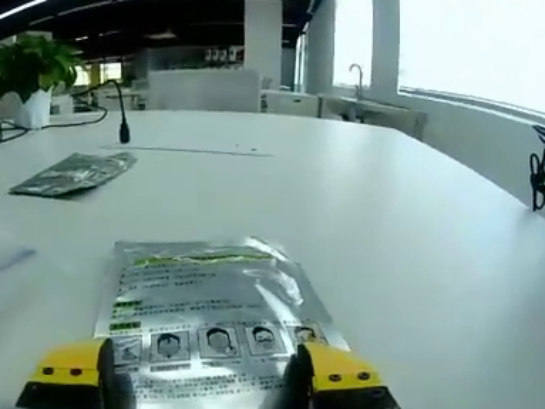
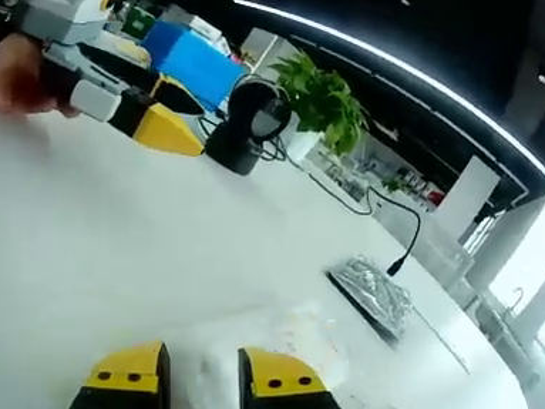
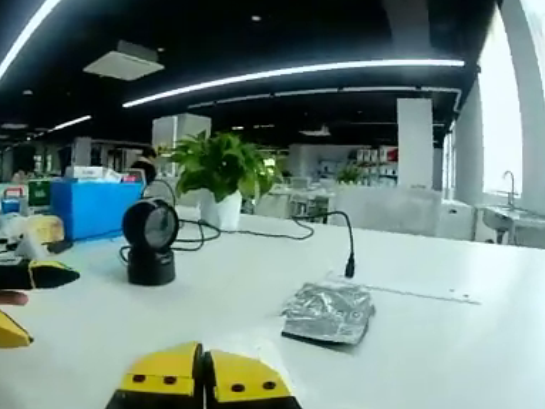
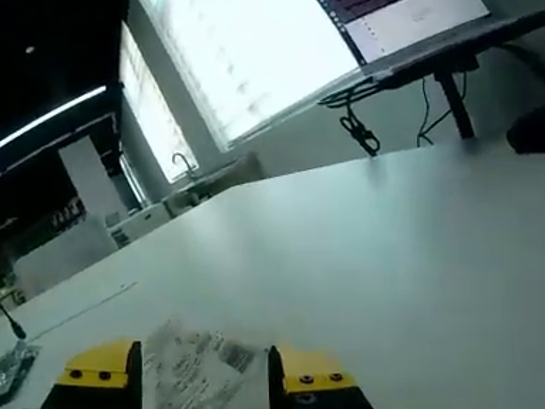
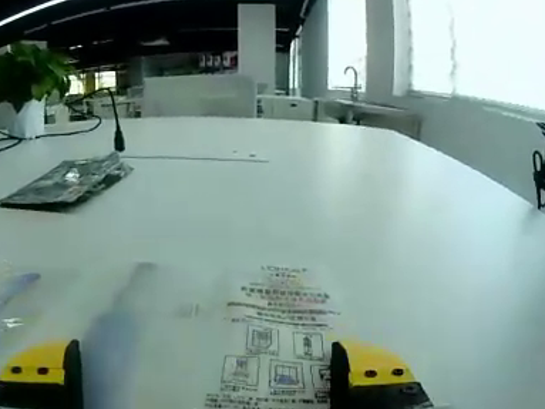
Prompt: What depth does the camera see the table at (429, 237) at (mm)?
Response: Around 244 mm.

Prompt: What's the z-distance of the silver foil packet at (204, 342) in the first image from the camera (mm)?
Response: I'd say 117 mm.

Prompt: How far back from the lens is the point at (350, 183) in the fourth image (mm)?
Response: Around 448 mm.

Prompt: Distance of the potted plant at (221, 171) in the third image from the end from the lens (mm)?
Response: Estimated at 910 mm.

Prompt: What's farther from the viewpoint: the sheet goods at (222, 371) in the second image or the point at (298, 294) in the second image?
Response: Probably the point at (298, 294) in the second image.

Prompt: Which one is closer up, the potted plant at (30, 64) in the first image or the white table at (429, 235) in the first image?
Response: The white table, by the look of it.

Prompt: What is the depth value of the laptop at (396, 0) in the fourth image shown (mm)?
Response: Depth: 482 mm.

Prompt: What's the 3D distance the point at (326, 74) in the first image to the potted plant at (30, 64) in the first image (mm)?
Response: Somewhere around 4217 mm.

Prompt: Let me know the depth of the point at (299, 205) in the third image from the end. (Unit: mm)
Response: Approximately 4535 mm.

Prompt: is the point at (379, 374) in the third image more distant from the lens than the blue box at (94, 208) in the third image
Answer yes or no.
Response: No

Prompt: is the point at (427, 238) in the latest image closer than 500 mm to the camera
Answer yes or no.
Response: Yes

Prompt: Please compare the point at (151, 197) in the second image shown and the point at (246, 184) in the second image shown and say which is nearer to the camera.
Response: I'd say the point at (151, 197) in the second image shown.

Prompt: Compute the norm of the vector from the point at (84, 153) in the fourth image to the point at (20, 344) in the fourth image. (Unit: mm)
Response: Best guess: 5082 mm.

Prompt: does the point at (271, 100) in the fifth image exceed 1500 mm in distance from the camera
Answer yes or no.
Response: Yes

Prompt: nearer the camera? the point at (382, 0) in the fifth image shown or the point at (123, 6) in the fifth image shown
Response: It looks like the point at (382, 0) in the fifth image shown is nearer.

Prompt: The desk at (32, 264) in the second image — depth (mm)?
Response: Close to 104 mm.

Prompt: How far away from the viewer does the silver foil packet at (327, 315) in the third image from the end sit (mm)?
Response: The depth is 355 mm.

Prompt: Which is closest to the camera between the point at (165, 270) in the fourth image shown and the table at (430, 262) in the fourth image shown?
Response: The table at (430, 262) in the fourth image shown is the nearer one.

